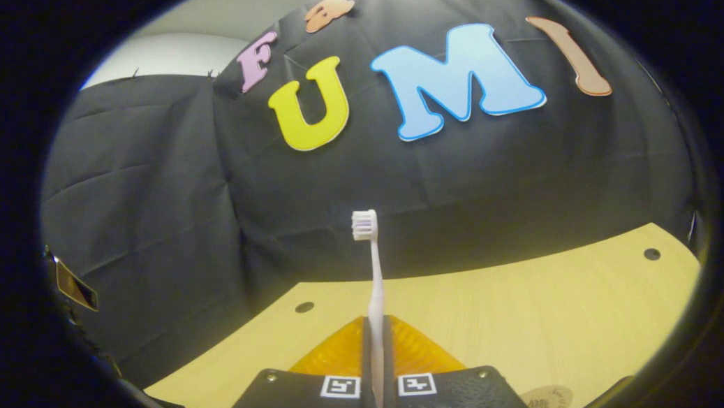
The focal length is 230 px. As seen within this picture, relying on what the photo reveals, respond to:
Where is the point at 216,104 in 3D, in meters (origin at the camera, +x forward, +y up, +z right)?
(0.827, 0.575, -0.720)

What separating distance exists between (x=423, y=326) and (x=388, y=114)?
19.60 inches

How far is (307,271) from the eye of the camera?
2.386ft

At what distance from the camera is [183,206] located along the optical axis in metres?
0.662

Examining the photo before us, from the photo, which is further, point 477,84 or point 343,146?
point 343,146

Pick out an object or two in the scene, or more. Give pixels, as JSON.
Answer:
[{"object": "coaster", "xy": [547, 401]}, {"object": "toothbrush", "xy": [375, 293]}]

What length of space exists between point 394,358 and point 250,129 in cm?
87.5

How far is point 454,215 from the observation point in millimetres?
461

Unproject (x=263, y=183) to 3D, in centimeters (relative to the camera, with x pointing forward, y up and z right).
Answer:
(73.7, 8.8, -34.9)

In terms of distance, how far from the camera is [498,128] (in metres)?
0.370

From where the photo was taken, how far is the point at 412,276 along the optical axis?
21.56 inches

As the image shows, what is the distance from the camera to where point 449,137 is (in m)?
0.428

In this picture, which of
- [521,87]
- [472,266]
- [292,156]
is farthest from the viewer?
[292,156]

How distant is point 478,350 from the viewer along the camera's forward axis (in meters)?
0.204

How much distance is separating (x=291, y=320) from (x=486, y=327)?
0.405 m

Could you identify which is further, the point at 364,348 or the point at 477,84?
the point at 477,84

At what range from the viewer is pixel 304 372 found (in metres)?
0.067

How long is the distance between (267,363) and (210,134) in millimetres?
1033
